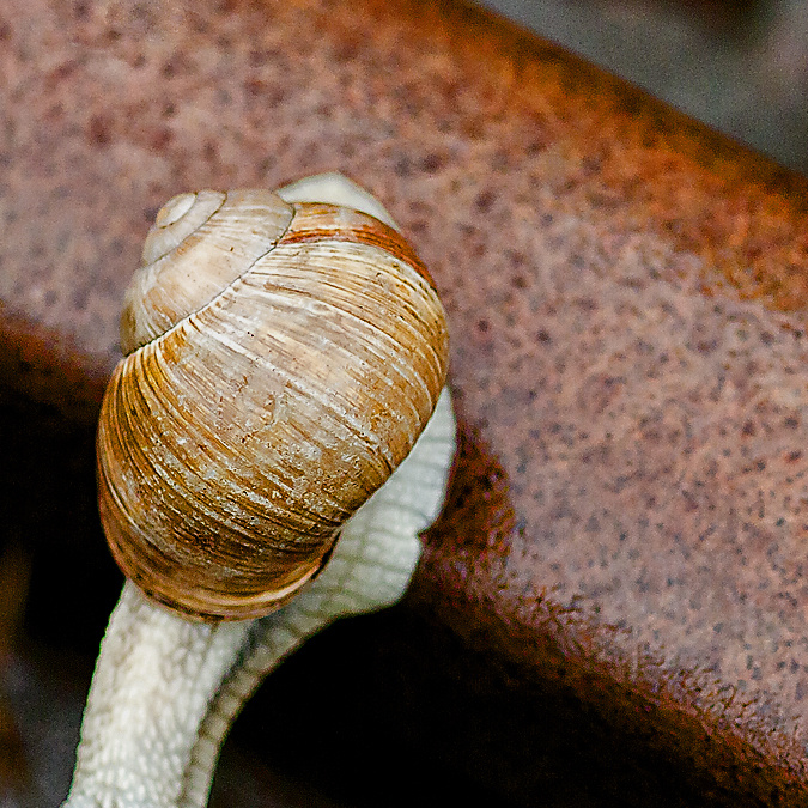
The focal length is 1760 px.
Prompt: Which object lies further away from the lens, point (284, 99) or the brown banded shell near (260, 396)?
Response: Point (284, 99) lies farther out.

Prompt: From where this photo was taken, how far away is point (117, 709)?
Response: Roughly 17.6 centimetres.

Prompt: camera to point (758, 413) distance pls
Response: 18.2 centimetres.

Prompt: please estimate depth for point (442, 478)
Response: Its depth is about 17.9 centimetres.

